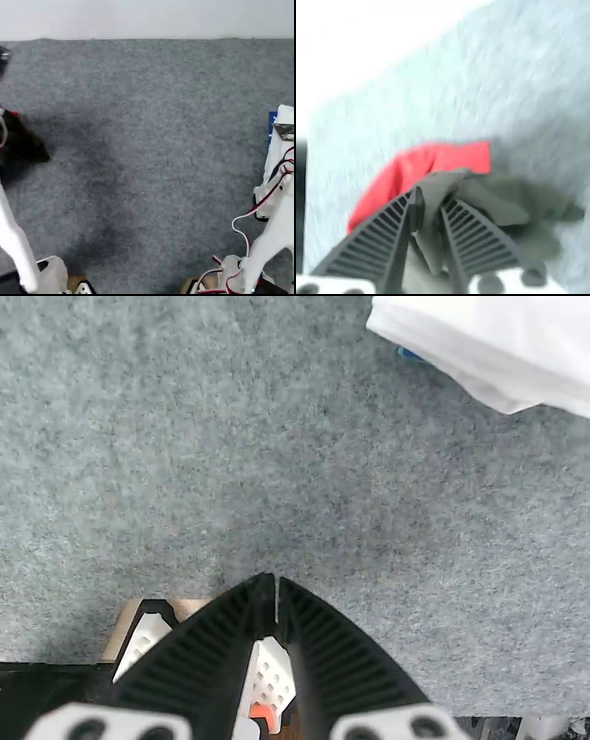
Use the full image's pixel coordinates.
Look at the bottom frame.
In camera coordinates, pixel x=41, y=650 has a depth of 26.1 cm.
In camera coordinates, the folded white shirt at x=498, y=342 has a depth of 11.1 cm.
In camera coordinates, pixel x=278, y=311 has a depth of 16.6 cm.
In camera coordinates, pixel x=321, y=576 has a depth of 22.5 cm.
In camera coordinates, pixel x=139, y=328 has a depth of 17.2 cm.
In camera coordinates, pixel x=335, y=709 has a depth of 8.3 cm.
